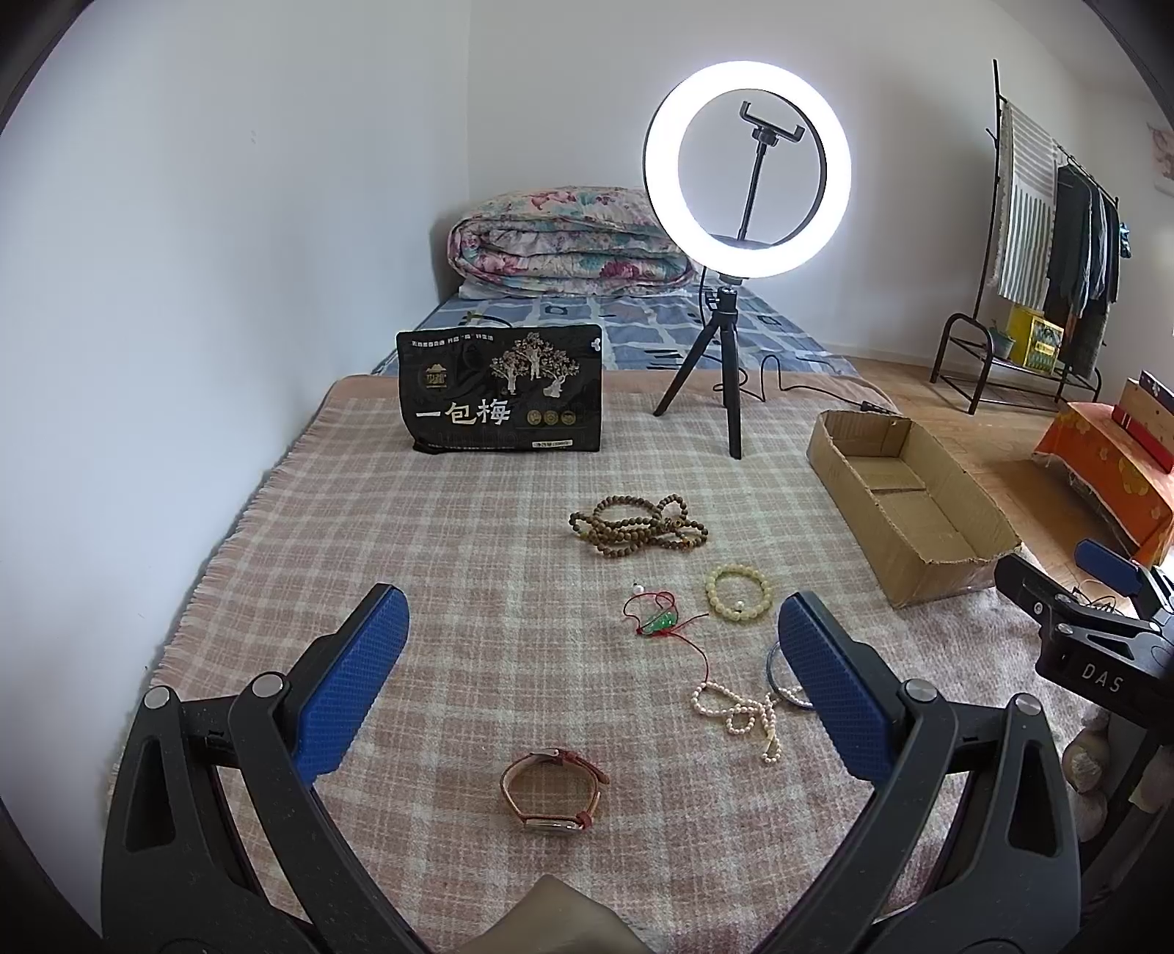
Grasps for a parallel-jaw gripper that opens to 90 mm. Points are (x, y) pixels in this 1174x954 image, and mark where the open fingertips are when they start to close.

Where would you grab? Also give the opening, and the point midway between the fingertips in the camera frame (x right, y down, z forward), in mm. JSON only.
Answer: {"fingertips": [[630, 516], [654, 554]], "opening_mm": 54, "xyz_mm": [48, 65, 407]}

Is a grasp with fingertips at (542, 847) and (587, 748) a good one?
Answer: Yes

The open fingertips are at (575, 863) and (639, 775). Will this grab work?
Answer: No

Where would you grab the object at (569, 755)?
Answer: [[497, 770], [607, 815]]

